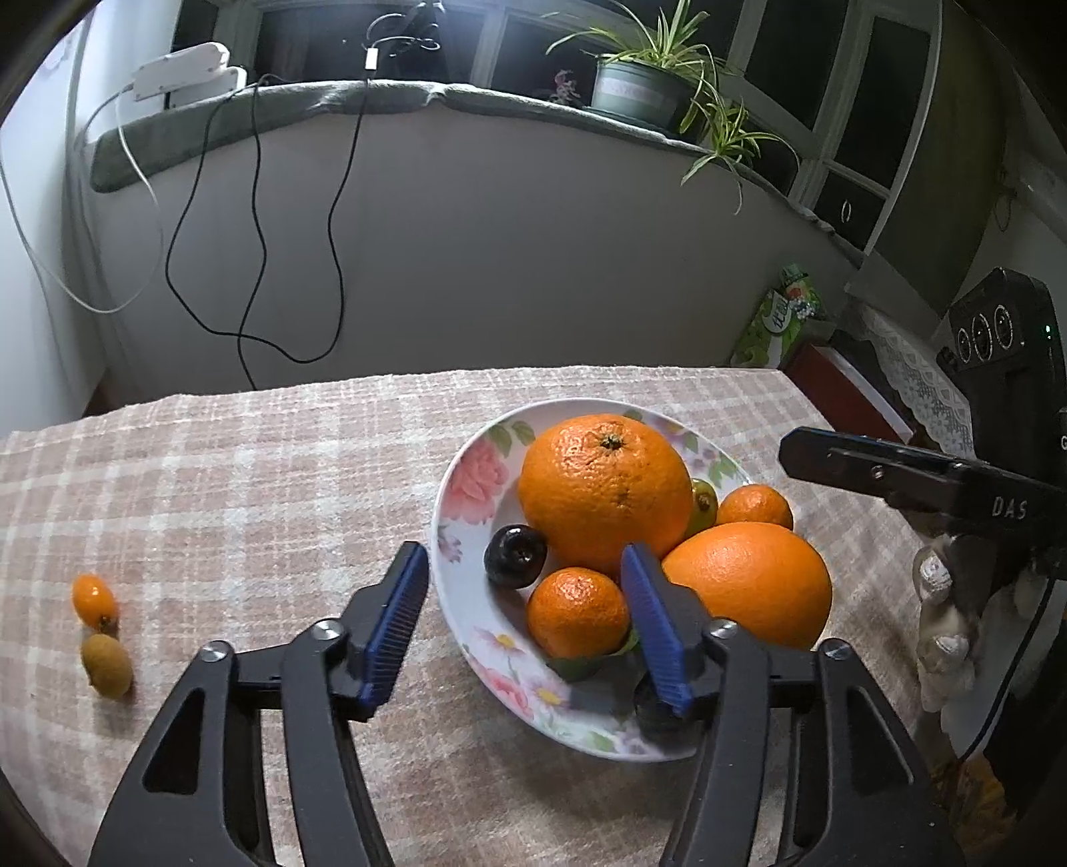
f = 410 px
Where the floral plate at (467, 481) is the reference, is the green carton at (777, 321) right or left of it in the photo?
Options: right | left
right
Along the horizontal axis of the image, is the green carton at (777, 321) left or right of the dark plum?
Options: left | right
right
The gripper's maximum opening is 10mm. Is the dark plum too wide to go between the fingers?
Options: Yes | No
Yes
Compared to the floral plate at (467, 481), which way vertically is the green carton at (777, 321) in the image, down or up?
Options: down | up
up
The green carton at (777, 321) won't move. To reach it, does the dark plum go up or down in the image?
Options: up | down
up
So to get the green carton at (777, 321) to the dark plum, are we moving it closer to the camera or farther from the camera?
Options: farther | closer
closer
To end up at the floral plate at (467, 481), does the green carton at (777, 321) have to move farther from the camera or closer to it?
Options: closer | farther
closer
